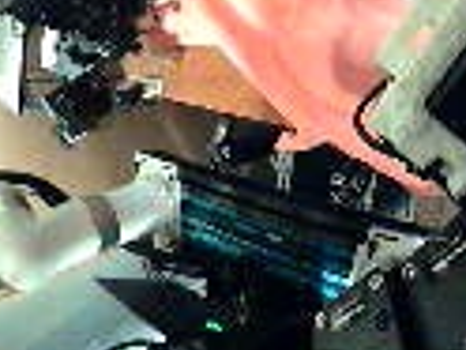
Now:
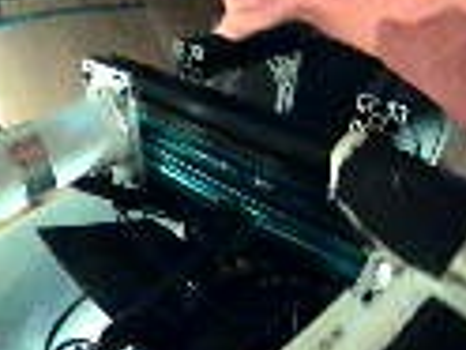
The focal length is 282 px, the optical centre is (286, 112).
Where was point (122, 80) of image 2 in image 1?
[170, 169]
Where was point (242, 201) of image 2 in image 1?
[259, 253]
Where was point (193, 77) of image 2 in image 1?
[222, 168]
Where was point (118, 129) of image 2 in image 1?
[166, 204]
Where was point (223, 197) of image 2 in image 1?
[244, 251]
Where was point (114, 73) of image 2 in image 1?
[164, 164]
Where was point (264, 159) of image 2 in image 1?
[275, 220]
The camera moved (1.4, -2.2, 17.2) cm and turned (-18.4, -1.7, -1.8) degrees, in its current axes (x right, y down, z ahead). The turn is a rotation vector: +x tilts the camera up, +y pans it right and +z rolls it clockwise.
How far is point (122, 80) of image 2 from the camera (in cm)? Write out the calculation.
Match in image 1: (170, 169)
Lens distortion: too large to triangulate
Depth ≈ 33.7 cm
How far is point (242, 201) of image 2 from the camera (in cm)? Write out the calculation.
Match in image 1: (259, 253)
Lens distortion: too large to triangulate
Depth ≈ 31.5 cm
